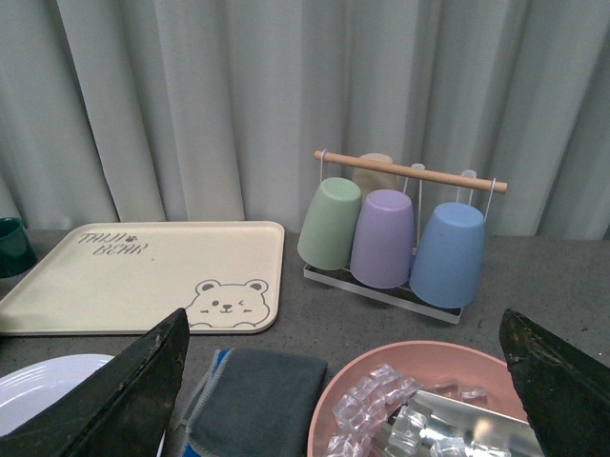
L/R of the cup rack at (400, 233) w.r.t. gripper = right
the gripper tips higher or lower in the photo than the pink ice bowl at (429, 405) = higher
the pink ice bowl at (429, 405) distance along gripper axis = 11 cm
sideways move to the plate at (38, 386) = 29 cm to the left
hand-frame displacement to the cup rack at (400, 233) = 10 cm to the right, then 15 cm down, then 30 cm forward
